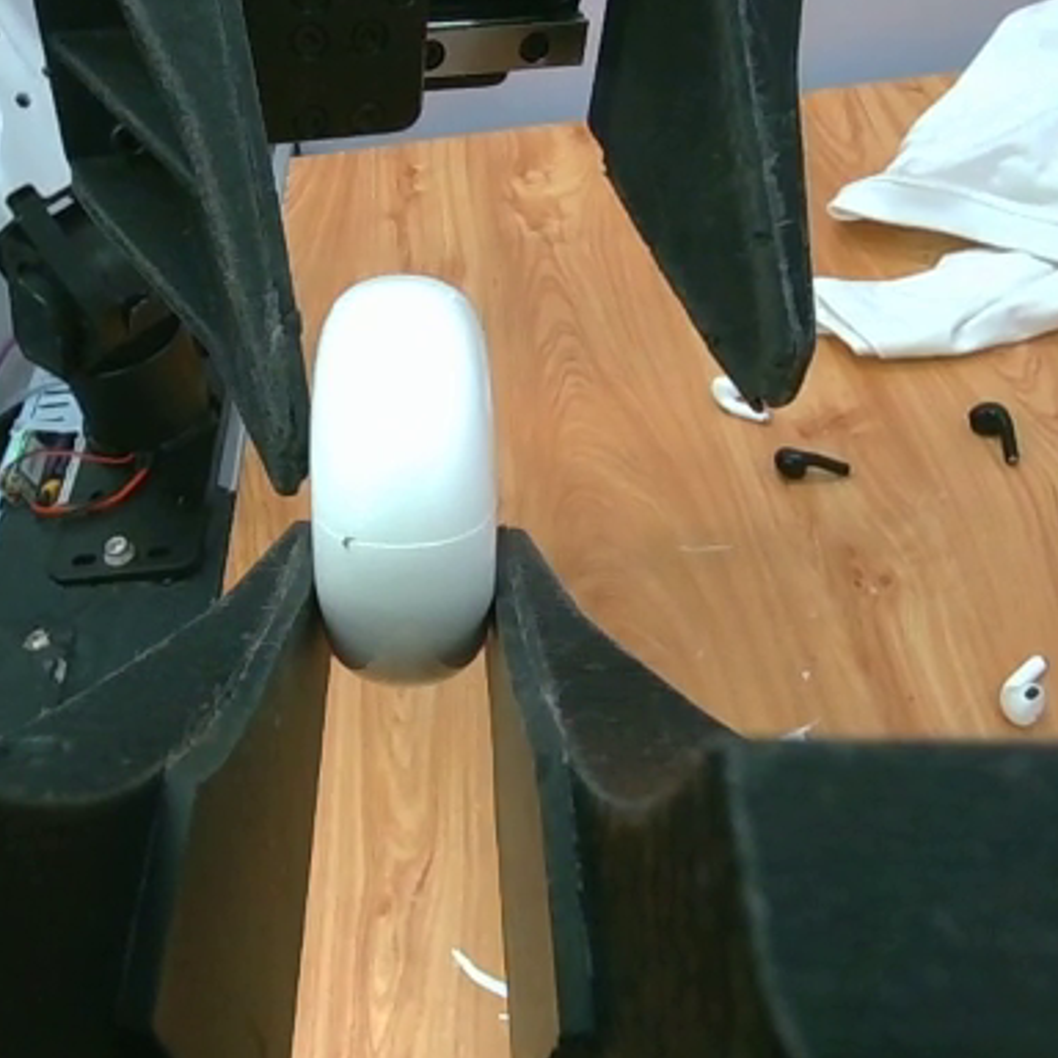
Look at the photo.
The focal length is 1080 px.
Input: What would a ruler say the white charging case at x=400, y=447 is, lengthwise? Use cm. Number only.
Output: 4.6
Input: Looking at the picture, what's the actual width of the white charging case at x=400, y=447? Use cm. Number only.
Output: 2.0
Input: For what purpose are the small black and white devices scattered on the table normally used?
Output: Listening to audio
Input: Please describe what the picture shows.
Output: A black gripper holds a rounded white case above a wooden table on which black and white earbuds and a white cloth are lying.
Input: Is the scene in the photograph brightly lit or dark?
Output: Bright
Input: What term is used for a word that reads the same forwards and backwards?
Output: Such a word is called a palindrome.
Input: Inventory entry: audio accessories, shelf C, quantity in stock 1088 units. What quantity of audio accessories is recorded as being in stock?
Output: The recorded quantity in stock is 1088 units.
